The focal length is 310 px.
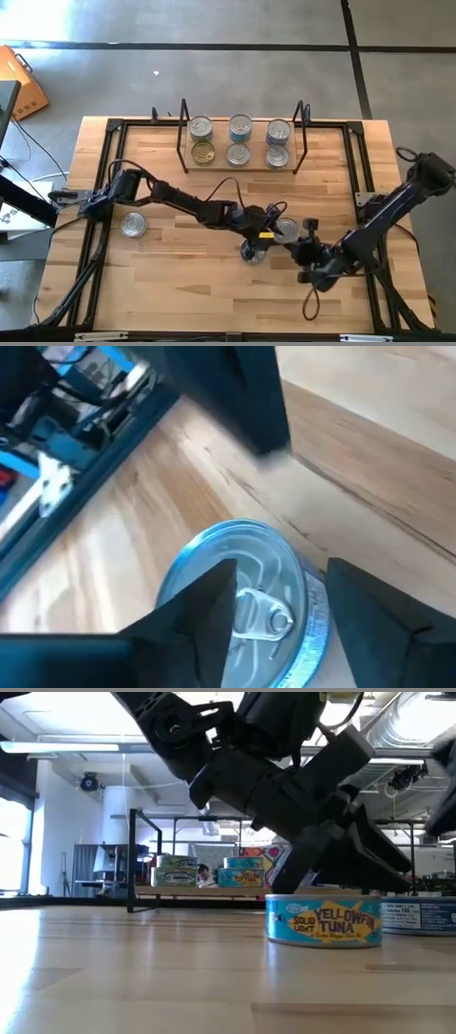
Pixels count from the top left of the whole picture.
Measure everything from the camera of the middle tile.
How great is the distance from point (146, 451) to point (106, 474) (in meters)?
0.051

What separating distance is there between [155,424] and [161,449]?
0.035m

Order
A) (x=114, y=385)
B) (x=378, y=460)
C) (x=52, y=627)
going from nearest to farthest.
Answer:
(x=378, y=460) → (x=52, y=627) → (x=114, y=385)

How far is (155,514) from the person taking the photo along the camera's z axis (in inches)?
7.97

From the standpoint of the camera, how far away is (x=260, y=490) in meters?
0.157

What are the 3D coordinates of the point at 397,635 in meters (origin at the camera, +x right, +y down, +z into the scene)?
(0.035, 0.025, 0.060)

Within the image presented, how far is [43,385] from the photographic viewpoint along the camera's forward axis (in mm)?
301

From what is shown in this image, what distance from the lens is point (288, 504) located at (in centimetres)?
14.4

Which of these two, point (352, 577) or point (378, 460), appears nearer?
point (352, 577)

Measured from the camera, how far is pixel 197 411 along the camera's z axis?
0.222m

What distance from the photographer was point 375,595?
0.072 meters

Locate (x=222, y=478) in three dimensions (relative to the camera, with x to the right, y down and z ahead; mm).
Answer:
(-3, -22, 178)

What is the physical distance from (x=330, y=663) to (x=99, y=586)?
157mm

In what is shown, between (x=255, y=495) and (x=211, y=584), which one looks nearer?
(x=211, y=584)

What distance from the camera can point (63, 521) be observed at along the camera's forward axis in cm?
28.0

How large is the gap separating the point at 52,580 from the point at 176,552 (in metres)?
0.130

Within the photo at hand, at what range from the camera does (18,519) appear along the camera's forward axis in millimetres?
339
